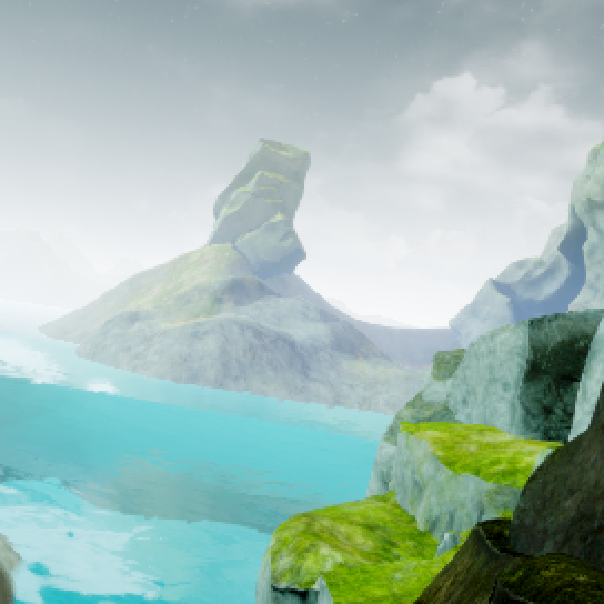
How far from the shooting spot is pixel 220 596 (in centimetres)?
1289

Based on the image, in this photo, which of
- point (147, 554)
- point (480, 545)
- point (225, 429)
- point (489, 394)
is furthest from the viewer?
point (225, 429)

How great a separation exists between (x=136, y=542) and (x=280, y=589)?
9552 mm

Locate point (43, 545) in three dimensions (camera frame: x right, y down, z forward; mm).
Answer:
(-4743, 4303, 13093)

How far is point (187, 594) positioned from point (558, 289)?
2645 inches

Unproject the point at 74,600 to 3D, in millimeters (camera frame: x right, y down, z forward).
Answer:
(-3637, 4549, 11550)

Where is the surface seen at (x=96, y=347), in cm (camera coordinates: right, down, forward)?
(-1554, 332, 5248)

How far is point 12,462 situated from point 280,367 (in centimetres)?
1868

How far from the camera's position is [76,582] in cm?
1221

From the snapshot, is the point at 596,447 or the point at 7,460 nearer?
the point at 596,447

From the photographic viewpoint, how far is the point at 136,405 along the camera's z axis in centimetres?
4322

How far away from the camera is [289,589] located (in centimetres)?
598

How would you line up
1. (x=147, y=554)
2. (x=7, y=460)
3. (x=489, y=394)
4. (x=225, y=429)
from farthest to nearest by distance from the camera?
1. (x=225, y=429)
2. (x=7, y=460)
3. (x=147, y=554)
4. (x=489, y=394)

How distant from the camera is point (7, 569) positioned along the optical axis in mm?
10794

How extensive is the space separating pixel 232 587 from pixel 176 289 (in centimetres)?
5814

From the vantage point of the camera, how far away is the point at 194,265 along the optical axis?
7409 centimetres

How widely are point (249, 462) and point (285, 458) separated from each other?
6.36 feet

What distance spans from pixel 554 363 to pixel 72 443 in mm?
34027

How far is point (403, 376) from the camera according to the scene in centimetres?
5260

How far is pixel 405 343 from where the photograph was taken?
259 feet

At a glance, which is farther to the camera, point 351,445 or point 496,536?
point 351,445

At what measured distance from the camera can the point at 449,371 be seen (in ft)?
39.2
